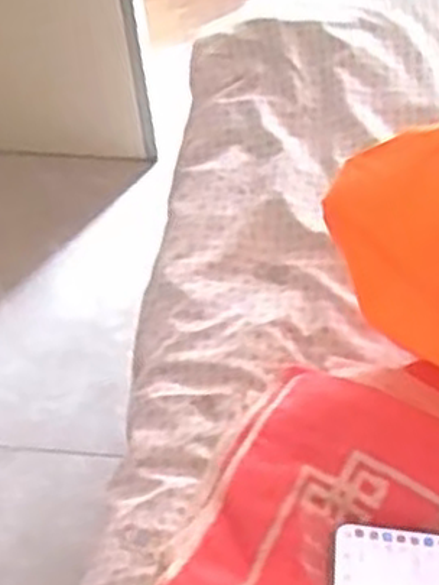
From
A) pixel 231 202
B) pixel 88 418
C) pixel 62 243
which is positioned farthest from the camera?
pixel 62 243

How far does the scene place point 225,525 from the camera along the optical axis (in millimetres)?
782

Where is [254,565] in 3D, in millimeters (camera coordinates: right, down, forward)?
(27, 214, 755)

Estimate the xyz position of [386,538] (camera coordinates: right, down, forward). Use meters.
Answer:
(0.135, 0.200, 0.777)

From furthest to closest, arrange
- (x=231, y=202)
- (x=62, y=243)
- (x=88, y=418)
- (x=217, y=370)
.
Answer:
(x=62, y=243) > (x=88, y=418) > (x=231, y=202) > (x=217, y=370)

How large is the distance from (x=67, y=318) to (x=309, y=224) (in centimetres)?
74.6

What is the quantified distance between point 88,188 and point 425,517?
1226mm

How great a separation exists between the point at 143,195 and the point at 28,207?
0.231 metres

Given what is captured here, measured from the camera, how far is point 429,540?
0.780 meters

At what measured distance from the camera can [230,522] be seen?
2.564 feet

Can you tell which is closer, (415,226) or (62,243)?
(415,226)

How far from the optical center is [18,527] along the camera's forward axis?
1432 millimetres

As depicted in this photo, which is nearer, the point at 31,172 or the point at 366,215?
the point at 366,215

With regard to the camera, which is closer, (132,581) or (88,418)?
(132,581)

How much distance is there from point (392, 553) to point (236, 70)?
2.002 ft

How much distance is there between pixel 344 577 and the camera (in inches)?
29.89

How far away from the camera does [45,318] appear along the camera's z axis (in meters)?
1.668

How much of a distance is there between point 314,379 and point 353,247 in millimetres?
141

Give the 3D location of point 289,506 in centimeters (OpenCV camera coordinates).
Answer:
(5.6, 17.4, 78.3)

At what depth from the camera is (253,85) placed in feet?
3.732

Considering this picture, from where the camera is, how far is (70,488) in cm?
146.1

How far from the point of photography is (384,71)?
1.089 metres

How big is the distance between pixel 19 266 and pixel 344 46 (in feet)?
2.935
